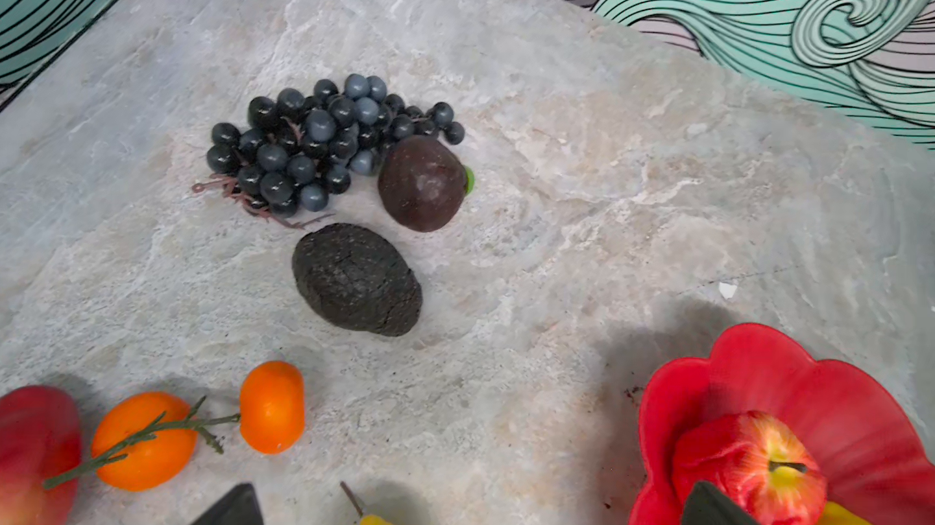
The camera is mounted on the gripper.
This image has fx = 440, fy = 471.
Prompt: Counting objects from the left edge of the photo, would the rough avocado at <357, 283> be counted before the red apple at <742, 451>?
Options: no | yes
Response: yes

Prompt: The arm sets a ruler down so it separates the red apple from the dark round fruit at <223, 159>. Which side of the ruler is the red apple on in the image, left or right?
Options: right | left
Response: right

Prompt: To drag the bowl at <760, 373> away from the centre of the photo, which way should it be pulled, left or right?
Options: right | left
Response: right

Prompt: Compared with the rough avocado, does the red apple have more room between it and the photo's top edge?
Options: no | yes
Response: yes

Prompt: Bucketing x into two bins where bin 0 is the right half, which does the dark round fruit at <223, 159> fall in, column 1 or column 0?
Options: column 0 | column 1
Response: column 1

